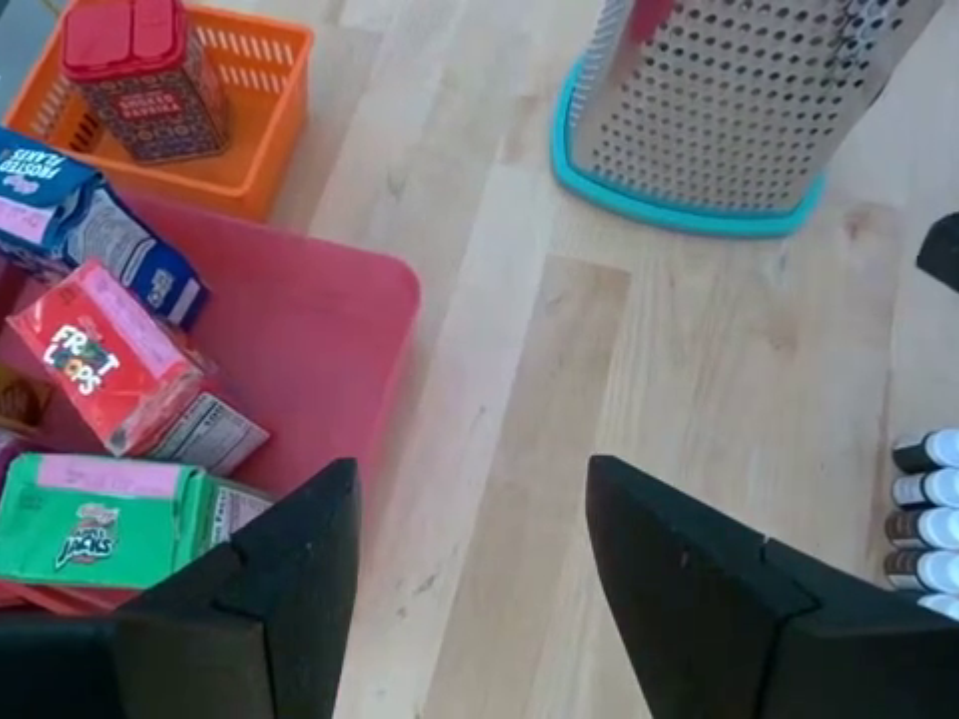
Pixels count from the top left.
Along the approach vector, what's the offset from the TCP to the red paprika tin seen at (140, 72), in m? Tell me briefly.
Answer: That'd be 0.265 m.
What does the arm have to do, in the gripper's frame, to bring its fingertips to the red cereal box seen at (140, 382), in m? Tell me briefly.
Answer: Shift 0.108 m left, 0.030 m down and 0.120 m forward.
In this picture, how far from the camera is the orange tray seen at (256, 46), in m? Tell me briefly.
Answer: Somewhere near 0.375 m.
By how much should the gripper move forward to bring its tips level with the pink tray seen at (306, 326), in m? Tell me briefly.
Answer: Looks like 0.251 m.
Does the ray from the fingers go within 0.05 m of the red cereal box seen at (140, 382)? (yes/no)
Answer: no
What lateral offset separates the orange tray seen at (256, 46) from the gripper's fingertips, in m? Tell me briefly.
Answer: 0.101 m left.
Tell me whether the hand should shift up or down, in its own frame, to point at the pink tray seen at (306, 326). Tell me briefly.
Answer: It's down in the gripper's frame.
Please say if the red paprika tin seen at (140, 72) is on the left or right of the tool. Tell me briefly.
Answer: Easy: left.
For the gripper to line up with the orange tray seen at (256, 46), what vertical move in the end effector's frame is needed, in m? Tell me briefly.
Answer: About 0.102 m up.
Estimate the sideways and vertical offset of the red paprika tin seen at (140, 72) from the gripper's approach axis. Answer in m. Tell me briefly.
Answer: Move the gripper 0.150 m left and 0.084 m up.
